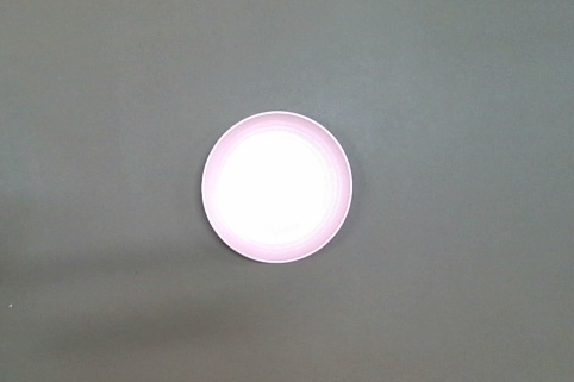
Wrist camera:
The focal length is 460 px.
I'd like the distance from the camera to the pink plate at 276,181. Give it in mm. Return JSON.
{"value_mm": 617}
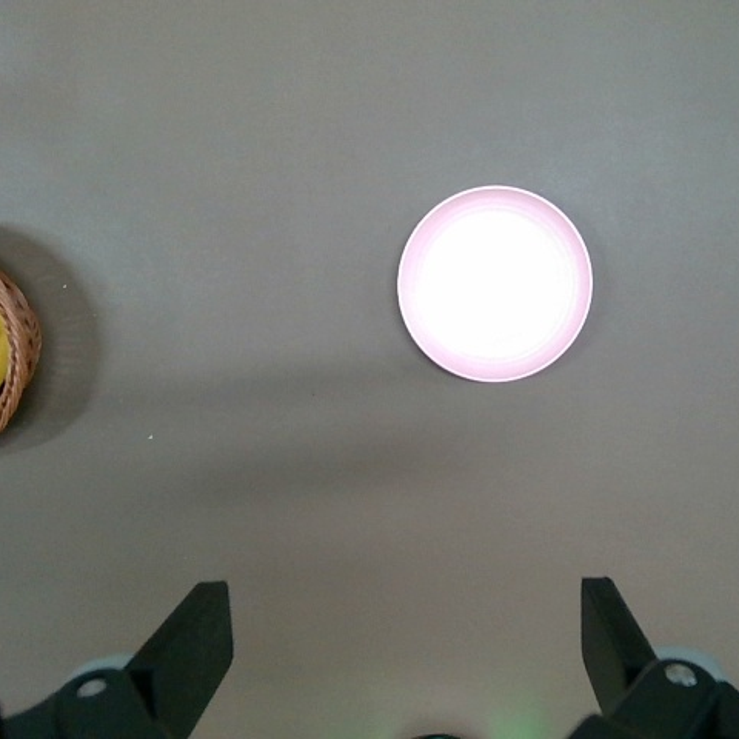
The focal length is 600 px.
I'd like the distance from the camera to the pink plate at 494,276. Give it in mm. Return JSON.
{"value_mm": 617}
